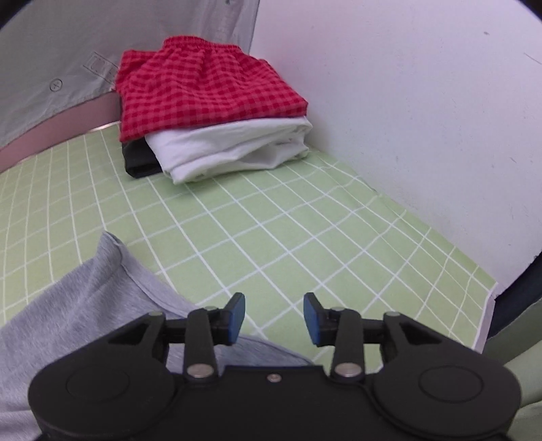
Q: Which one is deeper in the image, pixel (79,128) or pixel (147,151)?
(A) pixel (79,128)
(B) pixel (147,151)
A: (A)
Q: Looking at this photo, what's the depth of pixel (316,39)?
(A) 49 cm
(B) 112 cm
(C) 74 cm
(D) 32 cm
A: (D)
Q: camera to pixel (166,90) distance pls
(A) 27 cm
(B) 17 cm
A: (A)
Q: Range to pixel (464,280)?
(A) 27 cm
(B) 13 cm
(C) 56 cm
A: (A)
